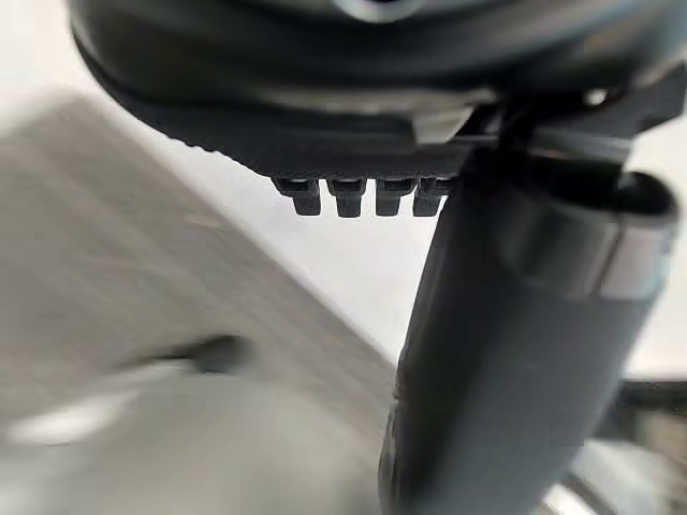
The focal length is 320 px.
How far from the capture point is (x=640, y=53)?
0.125 feet

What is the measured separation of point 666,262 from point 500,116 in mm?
31

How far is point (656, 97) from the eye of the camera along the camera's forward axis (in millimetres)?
42

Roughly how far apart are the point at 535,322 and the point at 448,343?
0.015m

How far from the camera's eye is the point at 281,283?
0.622 metres

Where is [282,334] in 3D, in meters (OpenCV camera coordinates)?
(-0.142, 0.114, 0.596)

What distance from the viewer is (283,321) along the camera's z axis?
1.981ft

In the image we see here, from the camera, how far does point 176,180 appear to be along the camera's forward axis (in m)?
0.593

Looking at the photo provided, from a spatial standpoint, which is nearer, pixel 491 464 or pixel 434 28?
pixel 434 28

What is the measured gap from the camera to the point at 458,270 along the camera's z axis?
54mm

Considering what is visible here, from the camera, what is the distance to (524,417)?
0.055 metres

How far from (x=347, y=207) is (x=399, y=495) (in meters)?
0.105

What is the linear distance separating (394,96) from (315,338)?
0.601 m

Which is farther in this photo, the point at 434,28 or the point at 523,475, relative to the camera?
the point at 523,475

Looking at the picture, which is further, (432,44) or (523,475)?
(523,475)

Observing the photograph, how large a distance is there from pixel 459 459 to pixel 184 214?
2.094 feet

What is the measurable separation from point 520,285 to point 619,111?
2.7cm

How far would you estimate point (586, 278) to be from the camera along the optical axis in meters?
0.042

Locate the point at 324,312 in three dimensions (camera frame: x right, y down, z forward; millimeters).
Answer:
(-69, 79, 643)

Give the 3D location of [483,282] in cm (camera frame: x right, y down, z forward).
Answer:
(1.9, 0.1, 5.0)

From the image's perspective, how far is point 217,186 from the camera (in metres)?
0.560
